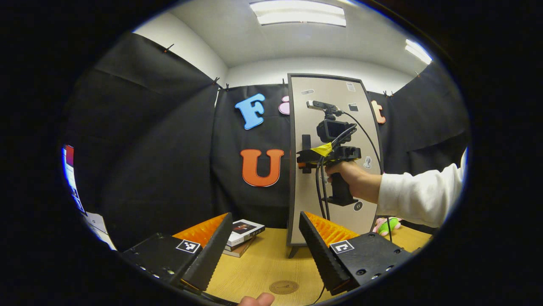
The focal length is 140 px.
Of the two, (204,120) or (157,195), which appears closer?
(157,195)

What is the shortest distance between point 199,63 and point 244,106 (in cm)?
111.2

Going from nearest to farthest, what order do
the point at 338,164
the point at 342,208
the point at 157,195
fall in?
1. the point at 338,164
2. the point at 342,208
3. the point at 157,195

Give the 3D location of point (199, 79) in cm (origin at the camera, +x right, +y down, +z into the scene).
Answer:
(-56.1, -67.1, 81.8)

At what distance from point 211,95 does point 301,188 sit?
3.454ft

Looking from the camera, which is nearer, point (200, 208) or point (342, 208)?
point (342, 208)

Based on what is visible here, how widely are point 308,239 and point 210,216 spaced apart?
3.240ft

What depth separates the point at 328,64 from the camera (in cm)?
139.8

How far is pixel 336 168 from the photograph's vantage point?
0.284 metres

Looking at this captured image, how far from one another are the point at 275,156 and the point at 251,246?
0.645 meters

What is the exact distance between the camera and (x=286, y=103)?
39.42 inches

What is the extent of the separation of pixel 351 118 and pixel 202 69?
1787mm

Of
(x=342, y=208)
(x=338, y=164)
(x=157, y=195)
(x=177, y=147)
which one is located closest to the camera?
(x=338, y=164)

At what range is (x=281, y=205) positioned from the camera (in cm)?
83.1

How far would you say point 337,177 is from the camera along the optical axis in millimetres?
282

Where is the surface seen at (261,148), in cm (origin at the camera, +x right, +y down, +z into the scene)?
(-5.8, -4.1, 93.5)

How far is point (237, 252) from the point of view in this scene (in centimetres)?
42.6

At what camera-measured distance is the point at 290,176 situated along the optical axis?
45.5 centimetres

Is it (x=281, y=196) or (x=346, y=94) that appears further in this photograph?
(x=281, y=196)

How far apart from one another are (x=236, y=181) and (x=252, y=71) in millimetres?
1749

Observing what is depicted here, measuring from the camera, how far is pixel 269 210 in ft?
2.760

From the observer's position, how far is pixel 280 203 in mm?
834

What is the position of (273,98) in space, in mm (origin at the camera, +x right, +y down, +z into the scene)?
(29, -520, 1039)
